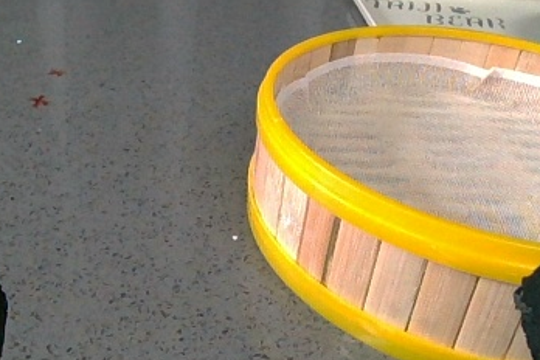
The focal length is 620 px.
Report fingertip-to-yellow-rimmed wooden steamer basket near (411,252) range. In centimetres, please. No need to be exact.
=> About 14 cm
